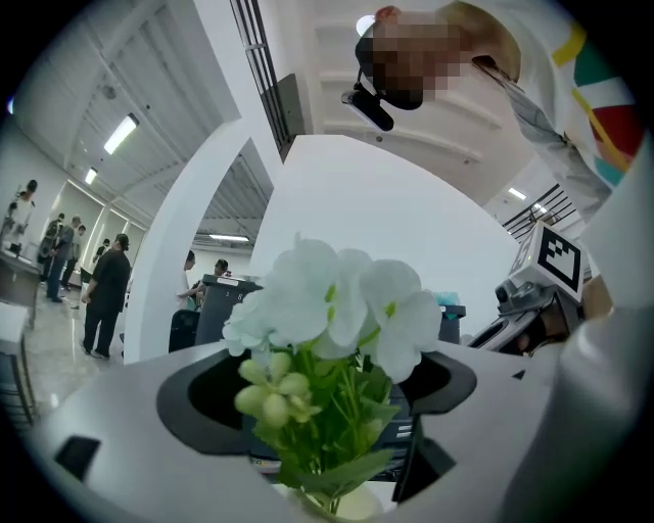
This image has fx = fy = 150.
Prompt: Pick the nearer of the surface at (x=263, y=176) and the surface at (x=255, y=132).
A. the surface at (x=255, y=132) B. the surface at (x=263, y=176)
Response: A. the surface at (x=255, y=132)

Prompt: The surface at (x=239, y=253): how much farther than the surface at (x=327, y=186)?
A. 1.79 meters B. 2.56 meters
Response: B. 2.56 meters

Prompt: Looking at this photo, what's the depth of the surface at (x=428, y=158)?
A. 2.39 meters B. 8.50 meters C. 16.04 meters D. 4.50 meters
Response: D. 4.50 meters

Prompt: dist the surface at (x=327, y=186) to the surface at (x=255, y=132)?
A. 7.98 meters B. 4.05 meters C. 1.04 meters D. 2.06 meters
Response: C. 1.04 meters

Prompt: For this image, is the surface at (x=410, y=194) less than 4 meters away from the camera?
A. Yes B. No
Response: A. Yes

